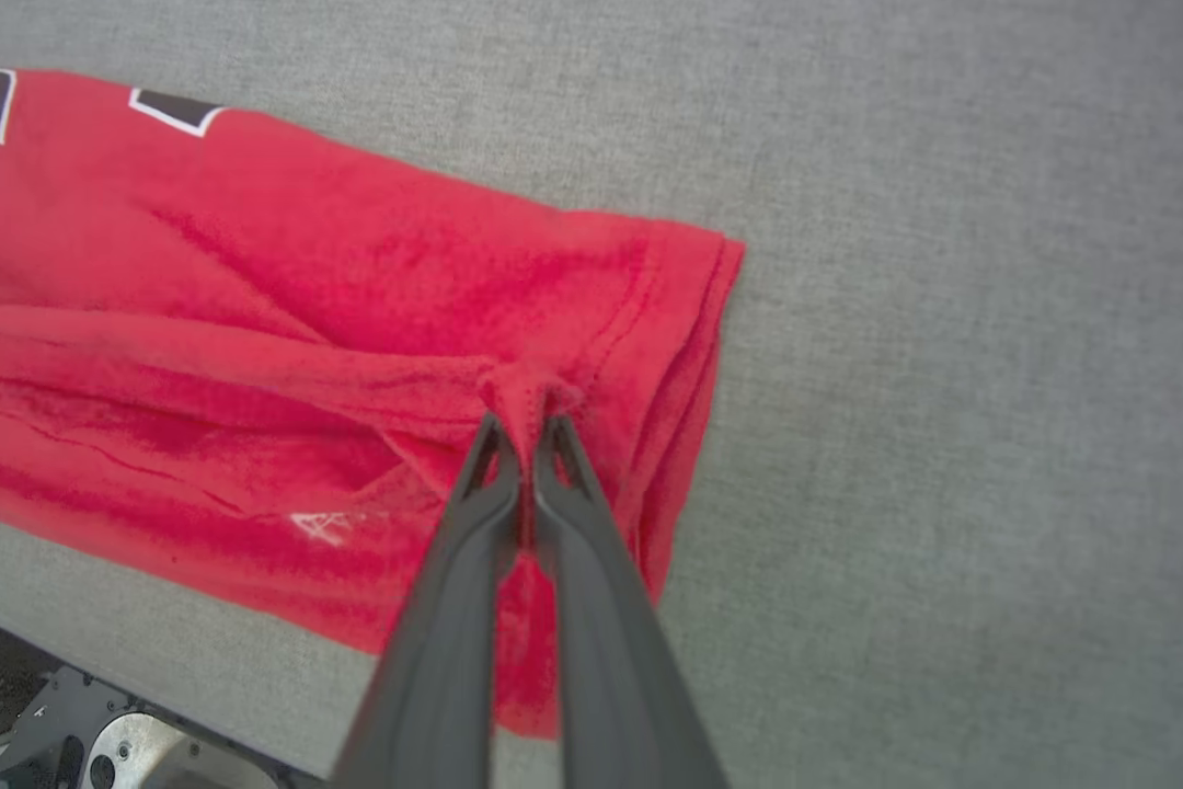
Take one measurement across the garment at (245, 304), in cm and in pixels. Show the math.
Real size ≈ 13.5 cm
Opposite edges: (173, 580), (292, 125)
Size in the image = sqrt((292 - 173)^2 + (580 - 125)^2) = 470 px
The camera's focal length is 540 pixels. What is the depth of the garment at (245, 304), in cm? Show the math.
Depth = focal length * real size / size in the image = 540 * 13.5 / 470 = 15.5 cm
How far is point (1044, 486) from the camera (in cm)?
12.1
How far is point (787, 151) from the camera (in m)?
0.14
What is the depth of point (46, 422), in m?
0.16
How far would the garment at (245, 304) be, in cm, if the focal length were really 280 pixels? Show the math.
Depth = focal length * real size / size in the image = 280 * 13.5 / 470 = 8.0 cm
